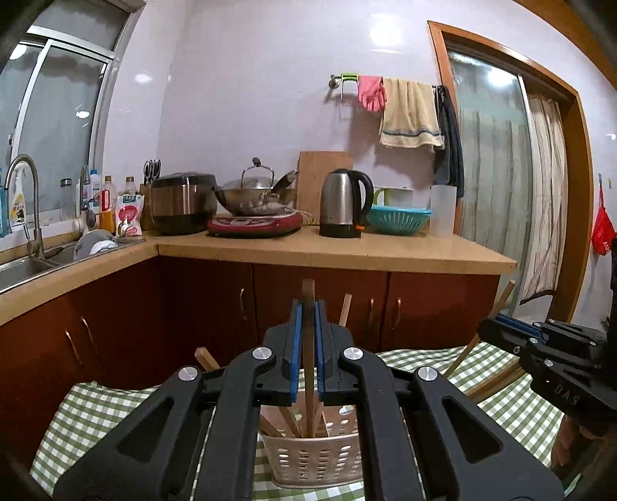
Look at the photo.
[INFO] the spot at (446, 317) depth (from camera): 0.587 m.
[INFO] depth of the spot at (139, 161): 1.083 m.
[INFO] d_depth(the spot at (408, 120), the spot at (399, 306)): 0.307 m.
[INFO] depth of the spot at (462, 83): 1.055 m.
[INFO] depth reading for the spot at (470, 303): 0.566 m.
